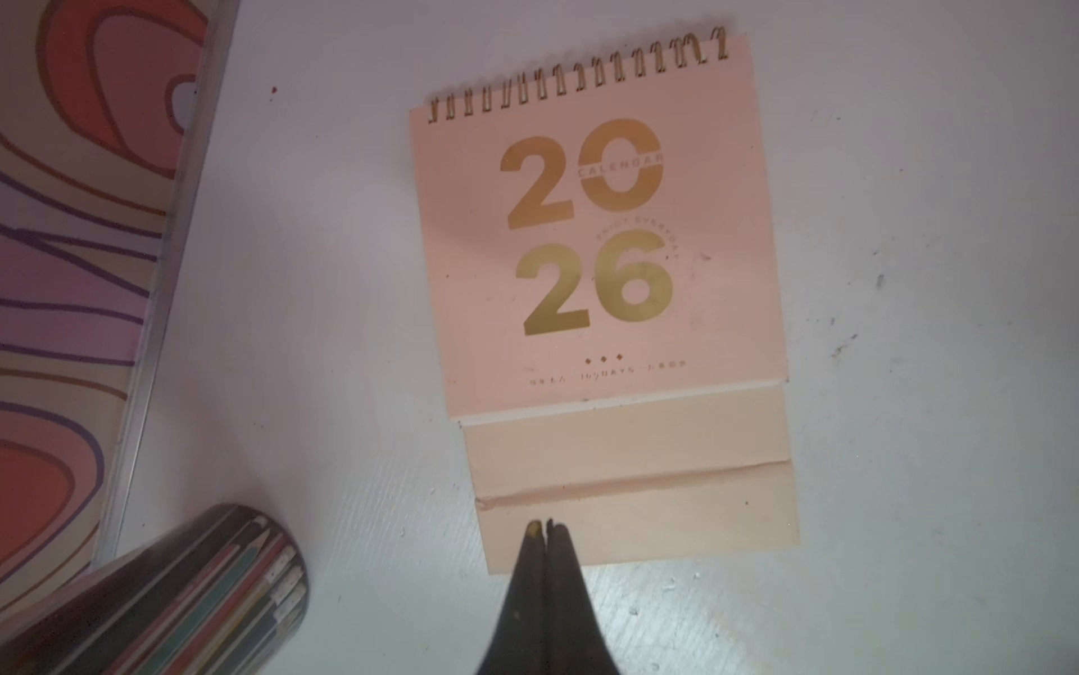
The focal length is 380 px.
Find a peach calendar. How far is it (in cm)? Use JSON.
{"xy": [601, 262], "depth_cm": 16.1}
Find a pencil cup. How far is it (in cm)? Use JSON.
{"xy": [176, 584], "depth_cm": 16.4}
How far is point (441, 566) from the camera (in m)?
0.20
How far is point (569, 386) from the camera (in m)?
0.17
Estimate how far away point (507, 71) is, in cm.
17.8
